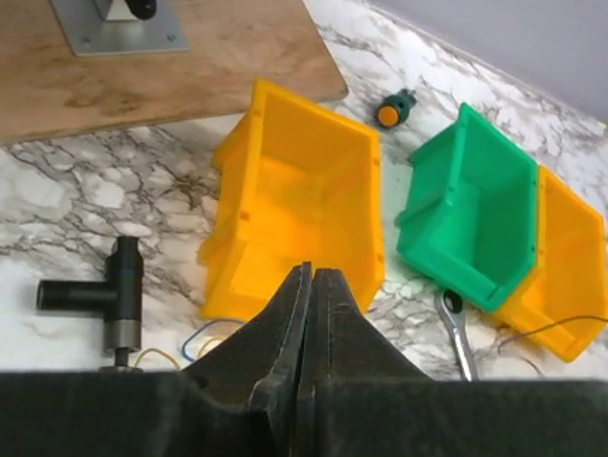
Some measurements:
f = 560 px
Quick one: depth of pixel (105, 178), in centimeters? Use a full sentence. Measured from the camera, pixel (105, 178) is 41.6 cm away.
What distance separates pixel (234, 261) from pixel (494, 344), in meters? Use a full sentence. A string stretched from pixel (234, 261) to pixel (494, 344) would measure 0.329 m.
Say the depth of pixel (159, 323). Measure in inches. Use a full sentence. In this image, the depth of pixel (159, 323) is roughly 15.6 in.
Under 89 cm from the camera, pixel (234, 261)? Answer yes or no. yes
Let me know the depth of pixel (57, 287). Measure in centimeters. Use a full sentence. From the lens, pixel (57, 287) is about 35.1 cm away.
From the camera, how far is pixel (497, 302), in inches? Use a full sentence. The range from the camera to pixel (497, 302) is 21.1 in.
